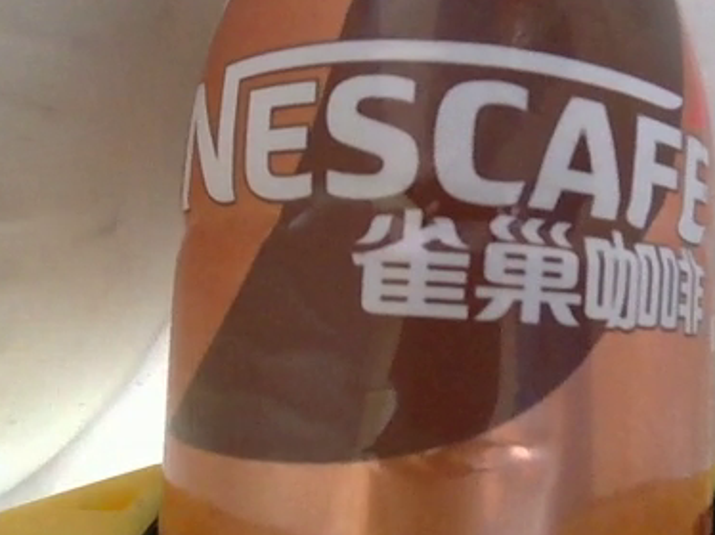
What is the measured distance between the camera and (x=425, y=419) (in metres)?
0.061

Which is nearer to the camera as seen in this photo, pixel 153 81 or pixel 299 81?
pixel 299 81

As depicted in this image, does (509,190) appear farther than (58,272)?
No

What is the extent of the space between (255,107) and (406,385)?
1.12 inches

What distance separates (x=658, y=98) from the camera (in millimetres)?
68

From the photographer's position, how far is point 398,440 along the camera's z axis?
6.1cm

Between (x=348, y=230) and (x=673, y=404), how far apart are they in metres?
0.034

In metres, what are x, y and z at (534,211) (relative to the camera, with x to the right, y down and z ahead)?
(0.015, -0.005, 0.062)

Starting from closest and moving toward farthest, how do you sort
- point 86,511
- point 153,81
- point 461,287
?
point 461,287 → point 86,511 → point 153,81

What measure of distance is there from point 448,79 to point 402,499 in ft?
0.115

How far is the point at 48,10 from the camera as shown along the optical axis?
8.3cm

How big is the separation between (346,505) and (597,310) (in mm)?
26

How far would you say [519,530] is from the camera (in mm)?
60

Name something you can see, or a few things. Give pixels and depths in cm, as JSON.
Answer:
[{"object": "brown-and-orange Nescafe bottle", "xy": [442, 256], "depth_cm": 6.2}]

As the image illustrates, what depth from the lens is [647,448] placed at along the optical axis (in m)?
0.065

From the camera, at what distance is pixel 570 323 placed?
63 millimetres

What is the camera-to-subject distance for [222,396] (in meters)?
0.068

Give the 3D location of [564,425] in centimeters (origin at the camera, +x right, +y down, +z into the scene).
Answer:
(1.7, 1.3, 6.2)
